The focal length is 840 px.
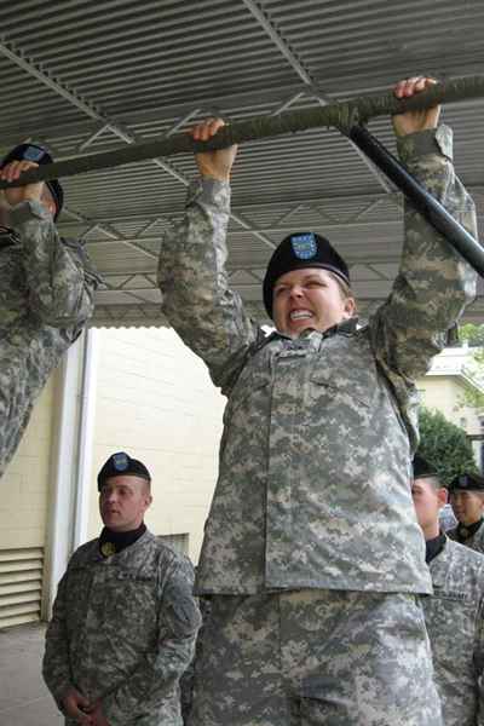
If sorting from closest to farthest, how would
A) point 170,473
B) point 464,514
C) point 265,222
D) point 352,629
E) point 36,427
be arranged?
point 352,629 < point 464,514 < point 265,222 < point 36,427 < point 170,473

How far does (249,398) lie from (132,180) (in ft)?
17.8

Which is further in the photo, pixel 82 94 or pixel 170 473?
pixel 170 473

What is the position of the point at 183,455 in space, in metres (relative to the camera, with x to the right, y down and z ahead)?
(-0.98, 1.54, 14.02)

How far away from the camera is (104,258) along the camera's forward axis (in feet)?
31.7

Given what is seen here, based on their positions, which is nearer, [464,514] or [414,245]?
[414,245]

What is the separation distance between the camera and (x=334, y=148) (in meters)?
6.23

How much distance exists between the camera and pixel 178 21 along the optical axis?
15.8 ft

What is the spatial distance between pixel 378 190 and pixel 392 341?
511 centimetres

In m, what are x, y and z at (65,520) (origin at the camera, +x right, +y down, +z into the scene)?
(-2.27, 2.03, 10.82)

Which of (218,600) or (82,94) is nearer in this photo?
(218,600)

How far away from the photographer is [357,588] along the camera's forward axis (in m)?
1.83

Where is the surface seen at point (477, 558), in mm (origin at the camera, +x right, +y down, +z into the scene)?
(1016, 844, 3629)

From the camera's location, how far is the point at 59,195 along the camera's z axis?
287 cm

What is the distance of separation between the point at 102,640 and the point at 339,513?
239 cm

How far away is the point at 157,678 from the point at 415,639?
218 cm

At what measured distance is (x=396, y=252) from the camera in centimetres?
835

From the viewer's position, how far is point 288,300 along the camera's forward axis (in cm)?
230

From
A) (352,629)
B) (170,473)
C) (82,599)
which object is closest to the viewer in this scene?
(352,629)

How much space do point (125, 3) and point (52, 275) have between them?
112 inches

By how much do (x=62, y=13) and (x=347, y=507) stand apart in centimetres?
397

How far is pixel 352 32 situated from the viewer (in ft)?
15.6

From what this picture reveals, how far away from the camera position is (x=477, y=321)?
9055 mm
